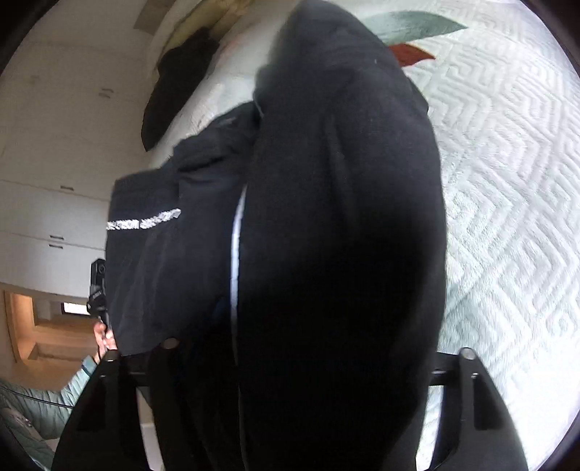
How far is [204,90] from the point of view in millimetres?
584

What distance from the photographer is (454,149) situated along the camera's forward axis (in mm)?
114

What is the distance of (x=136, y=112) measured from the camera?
3.907ft

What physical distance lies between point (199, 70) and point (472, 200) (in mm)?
839

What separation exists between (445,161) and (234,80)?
1.652 ft

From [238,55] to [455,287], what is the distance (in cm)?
72.5

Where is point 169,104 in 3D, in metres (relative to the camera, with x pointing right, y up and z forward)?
(-0.483, 0.551, 0.674)

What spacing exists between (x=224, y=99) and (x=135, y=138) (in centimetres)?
141.4

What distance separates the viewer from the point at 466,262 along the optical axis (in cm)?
10.2

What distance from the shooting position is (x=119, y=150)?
123.3cm

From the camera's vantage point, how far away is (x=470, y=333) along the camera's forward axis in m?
0.091

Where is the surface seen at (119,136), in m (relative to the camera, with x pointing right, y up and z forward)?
(-1.308, 0.814, 1.194)

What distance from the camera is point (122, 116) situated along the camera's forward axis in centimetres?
113.9

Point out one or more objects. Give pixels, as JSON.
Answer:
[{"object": "black jacket", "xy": [325, 217]}, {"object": "quilt", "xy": [507, 217]}]

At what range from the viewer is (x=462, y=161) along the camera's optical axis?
0.109 meters

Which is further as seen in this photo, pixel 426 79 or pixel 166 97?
pixel 166 97
